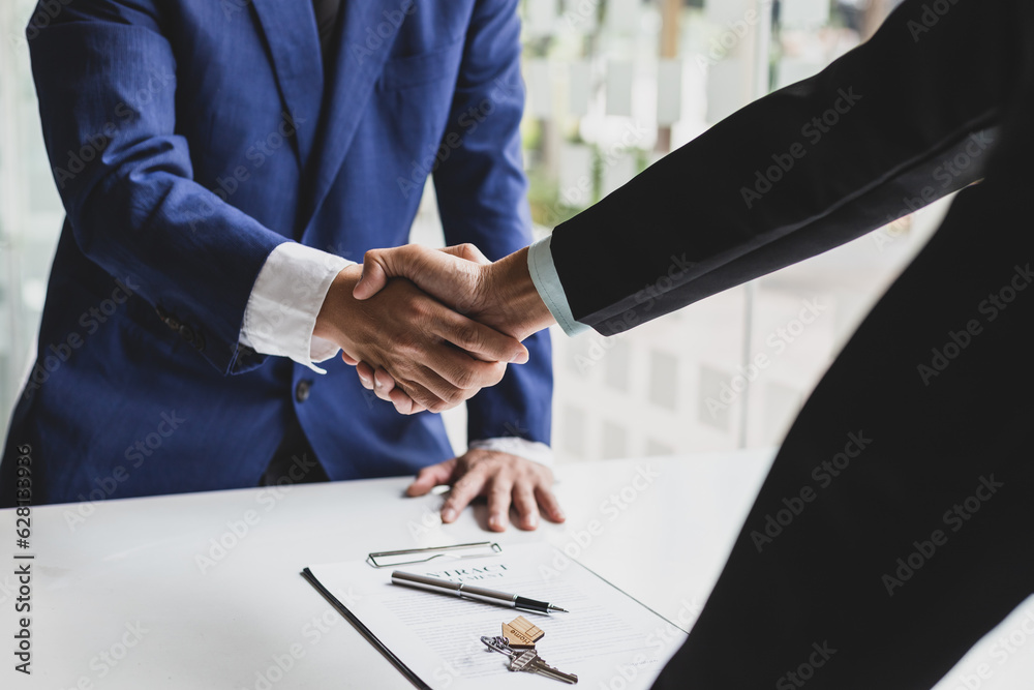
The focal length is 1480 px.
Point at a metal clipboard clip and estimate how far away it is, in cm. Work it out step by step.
Position in the image: (433, 553)
Endpoints: (366, 561), (502, 547)
Apparent span = sqrt((502 - 366)**2 + (561 - 547)**2) = 137 px
Physical span ~ 10.2 cm
Distance from the camera = focal length * physical span / apparent span = 1480 * 10.2 / 137 = 110.2 cm
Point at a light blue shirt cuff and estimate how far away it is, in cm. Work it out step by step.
Position in the image: (551, 286)
Endpoints: (533, 242), (572, 334)
Apparent span = sqrt((572 - 533)**2 + (334 - 242)**2) = 100 px
Physical span ~ 7.7 cm
Distance from the camera = focal length * physical span / apparent span = 1480 * 7.7 / 100 = 114.0 cm
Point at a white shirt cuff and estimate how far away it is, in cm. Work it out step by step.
Position in the image: (291, 304)
Endpoints: (279, 356), (304, 245)
Apparent span = sqrt((304 - 279)**2 + (356 - 245)**2) = 114 px
Physical span ~ 9.1 cm
Distance from the camera = focal length * physical span / apparent span = 1480 * 9.1 / 114 = 118.1 cm
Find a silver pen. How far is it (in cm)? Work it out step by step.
Position in the image: (472, 593)
Endpoints: (391, 576), (567, 611)
Apparent span = sqrt((567 - 391)**2 + (611 - 576)**2) = 179 px
Physical span ~ 12.4 cm
Distance from the camera = focal length * physical span / apparent span = 1480 * 12.4 / 179 = 102.5 cm
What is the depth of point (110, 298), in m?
1.29
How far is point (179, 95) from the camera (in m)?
1.27
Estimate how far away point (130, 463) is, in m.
1.29
